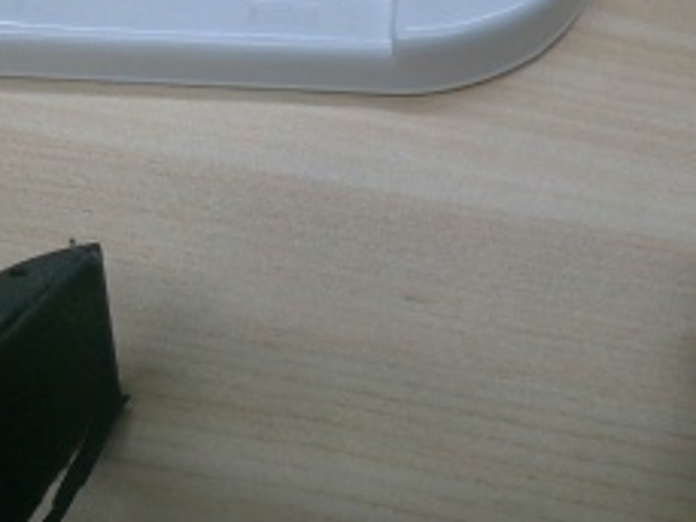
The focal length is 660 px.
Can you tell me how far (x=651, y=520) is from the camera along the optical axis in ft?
0.295

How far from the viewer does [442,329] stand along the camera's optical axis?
10.2cm

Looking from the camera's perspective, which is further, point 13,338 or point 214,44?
point 214,44

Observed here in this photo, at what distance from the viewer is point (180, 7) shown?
11.6cm

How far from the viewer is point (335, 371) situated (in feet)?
0.328

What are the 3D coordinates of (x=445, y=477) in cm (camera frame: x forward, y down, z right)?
(9.3, 3.0, 1.4)

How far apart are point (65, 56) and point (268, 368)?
2.67 inches

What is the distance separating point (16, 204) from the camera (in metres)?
0.113

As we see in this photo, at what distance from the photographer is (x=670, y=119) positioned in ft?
0.381

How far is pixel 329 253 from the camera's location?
0.354 feet

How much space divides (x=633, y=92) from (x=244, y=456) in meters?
0.093

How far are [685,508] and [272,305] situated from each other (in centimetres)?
6.6

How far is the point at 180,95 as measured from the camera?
0.398ft

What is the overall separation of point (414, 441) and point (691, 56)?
0.090m

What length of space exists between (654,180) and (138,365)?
9.0 centimetres

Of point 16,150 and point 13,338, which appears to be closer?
point 13,338

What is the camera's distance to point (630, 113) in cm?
11.7

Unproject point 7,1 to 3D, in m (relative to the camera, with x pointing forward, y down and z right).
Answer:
(0.118, -0.047, -0.061)

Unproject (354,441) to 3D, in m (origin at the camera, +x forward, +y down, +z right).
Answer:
(0.096, 0.026, 0.001)

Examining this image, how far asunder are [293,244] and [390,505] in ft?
0.139
